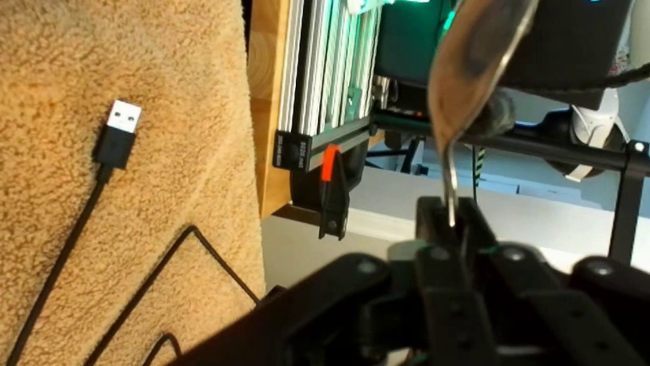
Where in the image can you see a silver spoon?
[487,37]

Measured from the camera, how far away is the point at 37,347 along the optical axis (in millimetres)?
232

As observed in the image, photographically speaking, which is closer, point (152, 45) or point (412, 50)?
point (152, 45)

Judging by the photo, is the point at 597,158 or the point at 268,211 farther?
the point at 597,158

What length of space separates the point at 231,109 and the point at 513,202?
1764mm

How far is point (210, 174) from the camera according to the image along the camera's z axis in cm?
35.0

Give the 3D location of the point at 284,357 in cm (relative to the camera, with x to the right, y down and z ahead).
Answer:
(-0.7, 3.1, 9.3)

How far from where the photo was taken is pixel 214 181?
0.357 meters

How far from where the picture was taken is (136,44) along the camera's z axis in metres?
0.250

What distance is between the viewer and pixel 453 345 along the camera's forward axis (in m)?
0.087

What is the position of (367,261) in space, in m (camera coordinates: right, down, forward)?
(0.010, 0.018, 0.120)

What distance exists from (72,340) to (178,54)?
151 mm

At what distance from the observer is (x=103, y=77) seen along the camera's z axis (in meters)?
0.235

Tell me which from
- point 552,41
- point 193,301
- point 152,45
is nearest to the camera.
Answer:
point 152,45

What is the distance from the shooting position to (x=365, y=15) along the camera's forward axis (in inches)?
24.96

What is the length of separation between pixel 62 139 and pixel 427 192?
1.738m

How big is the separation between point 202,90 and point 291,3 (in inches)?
8.63

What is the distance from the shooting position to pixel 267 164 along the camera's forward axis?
0.521m
